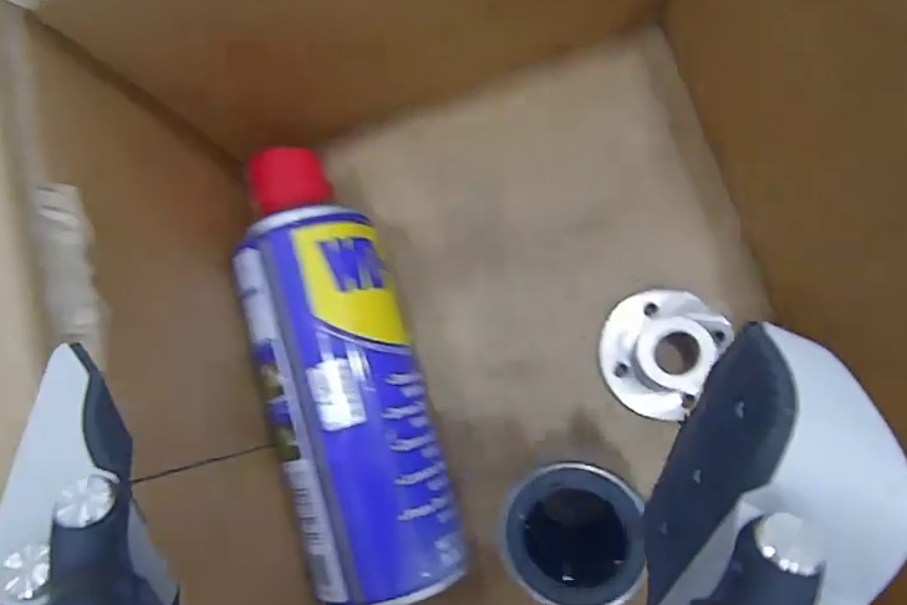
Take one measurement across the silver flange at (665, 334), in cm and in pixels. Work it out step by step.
Real span ≈ 5.7 cm
Edge pixels: (624, 406), (689, 293)
Apparent span = √((689 − 624)² + (406 − 293)²) = 130 px
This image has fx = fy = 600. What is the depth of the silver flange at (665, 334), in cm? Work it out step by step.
Depth = focal length × real span / apparent span = 600 × 5.7 / 130 = 26.3 cm
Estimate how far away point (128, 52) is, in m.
0.206
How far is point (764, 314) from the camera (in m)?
0.254
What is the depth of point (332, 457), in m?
0.225
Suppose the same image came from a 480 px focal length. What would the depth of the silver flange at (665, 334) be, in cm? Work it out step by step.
Depth = focal length × real span / apparent span = 480 × 5.7 / 130 = 21.0 cm
